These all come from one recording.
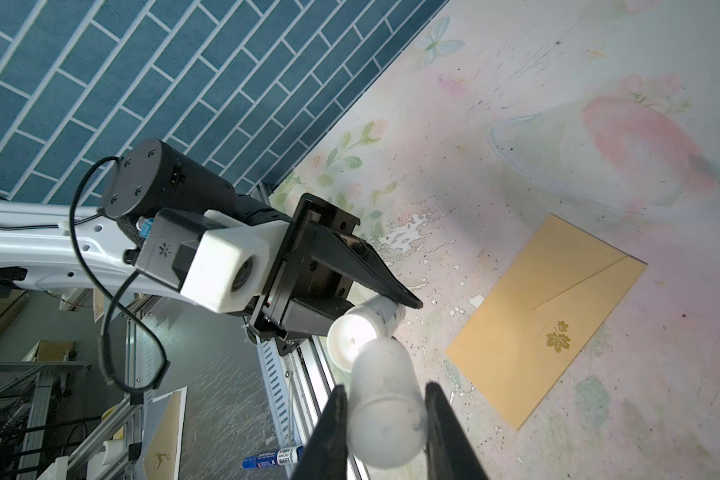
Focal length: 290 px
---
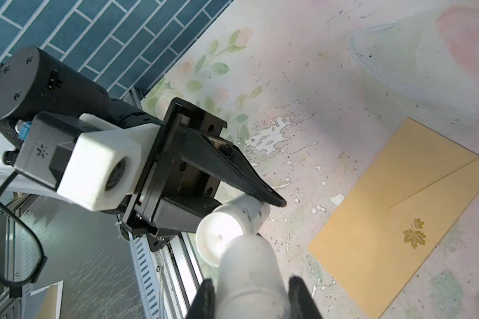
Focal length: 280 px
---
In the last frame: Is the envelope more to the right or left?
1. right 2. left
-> 1.
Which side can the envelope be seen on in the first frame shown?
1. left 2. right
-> 2.
